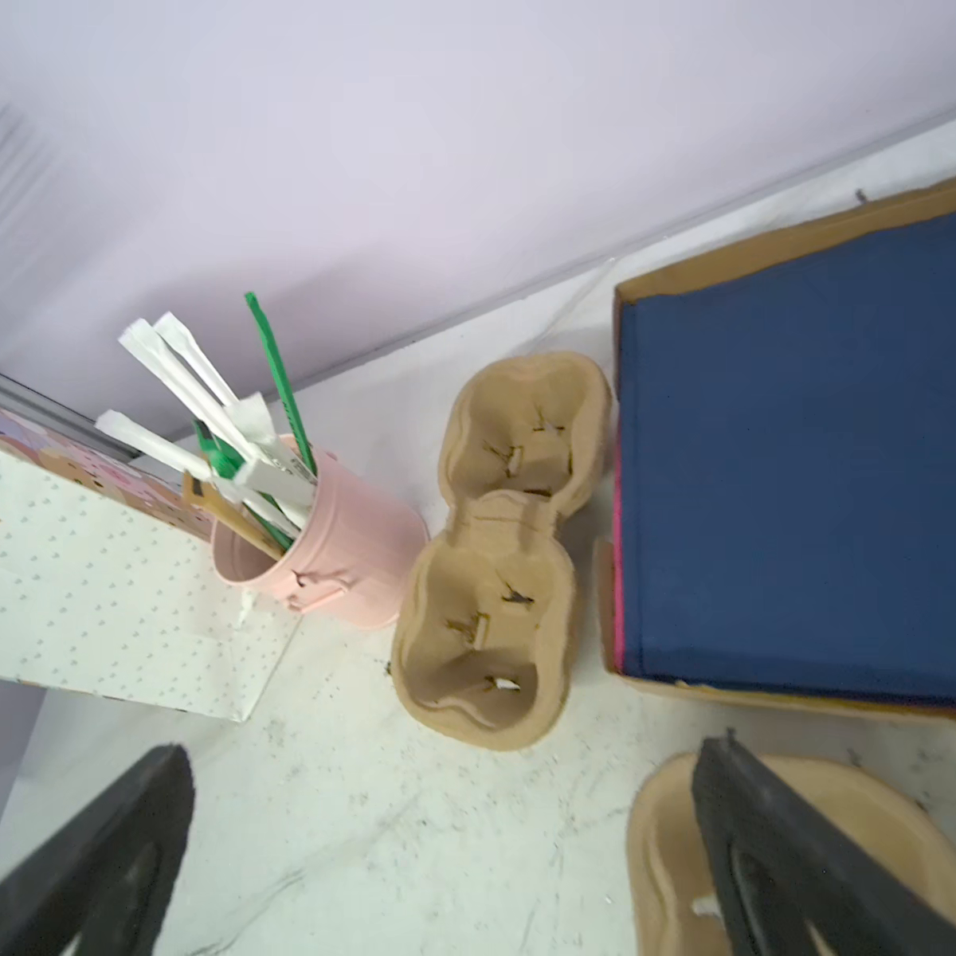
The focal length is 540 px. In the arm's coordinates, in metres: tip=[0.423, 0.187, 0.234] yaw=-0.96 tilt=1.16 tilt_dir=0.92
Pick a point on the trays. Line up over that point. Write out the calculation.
Trays: at (507, 530)
Where the gripper would land: (705, 813)
Error right in the image ~ -0.056 m
Error up in the image ~ 0.124 m
Image right, in the arm's axes = (cos(yaw), sin(yaw)) = (cos(-0.96), sin(-0.96)) = (0.574, -0.819)
Image up, in the arm's axes = (-sin(yaw), cos(yaw)) = (0.819, 0.574)
Move = error right * image right + error up * image up = -0.056 * (0.574, -0.819) + 0.124 * (0.819, 0.574) = (0.069, 0.117) m
New position = tip + move = (0.423, 0.187) + (0.069, 0.117) = (0.492, 0.304) m
Length of the move = sqrt(0.069**2 + 0.117**2) = 0.136 m
Lined up to begin with (within 0.02 m)? 0.136 >= 0.02, so no
